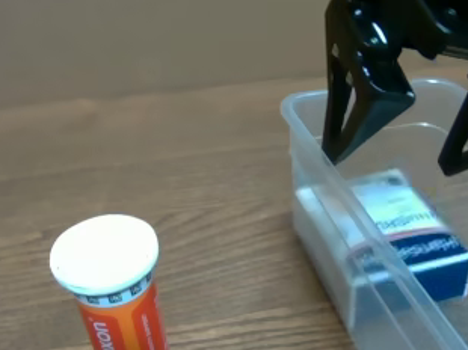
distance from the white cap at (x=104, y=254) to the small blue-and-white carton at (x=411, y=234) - 19.6 cm
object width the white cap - 3.3 cm
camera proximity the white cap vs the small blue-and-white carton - the white cap
